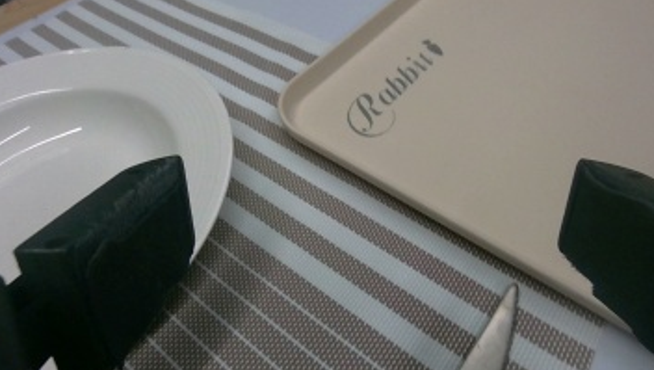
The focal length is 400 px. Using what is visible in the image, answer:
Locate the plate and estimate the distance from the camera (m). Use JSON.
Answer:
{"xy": [65, 142], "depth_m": 0.255}

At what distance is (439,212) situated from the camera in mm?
195

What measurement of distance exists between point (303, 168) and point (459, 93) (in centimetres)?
11.2

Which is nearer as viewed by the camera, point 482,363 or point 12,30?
point 482,363

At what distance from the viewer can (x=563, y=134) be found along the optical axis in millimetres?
226

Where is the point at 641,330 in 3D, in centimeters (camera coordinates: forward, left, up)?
(6.8, -5.6, -2.6)

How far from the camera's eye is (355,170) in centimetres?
22.0

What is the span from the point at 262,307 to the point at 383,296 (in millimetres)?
56

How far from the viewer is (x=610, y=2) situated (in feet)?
0.985

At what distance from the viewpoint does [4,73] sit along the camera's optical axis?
0.259 meters

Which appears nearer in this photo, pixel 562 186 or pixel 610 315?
pixel 610 315

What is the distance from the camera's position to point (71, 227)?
0.206 ft

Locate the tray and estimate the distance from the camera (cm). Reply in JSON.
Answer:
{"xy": [528, 106], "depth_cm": 24.2}

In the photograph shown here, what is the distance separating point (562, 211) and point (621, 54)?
147 mm

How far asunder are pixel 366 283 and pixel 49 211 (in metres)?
0.178

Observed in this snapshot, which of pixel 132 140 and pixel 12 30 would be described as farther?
pixel 12 30

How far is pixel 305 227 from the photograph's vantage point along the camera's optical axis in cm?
21.0

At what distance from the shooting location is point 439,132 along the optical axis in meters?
0.236

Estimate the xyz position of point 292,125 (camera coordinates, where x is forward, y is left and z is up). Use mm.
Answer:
(247, 20, 36)
